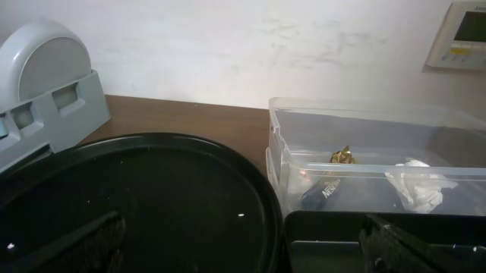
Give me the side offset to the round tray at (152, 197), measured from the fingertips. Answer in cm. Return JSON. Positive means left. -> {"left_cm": 12.0}
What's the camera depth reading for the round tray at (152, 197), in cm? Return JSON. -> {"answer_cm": 33.1}
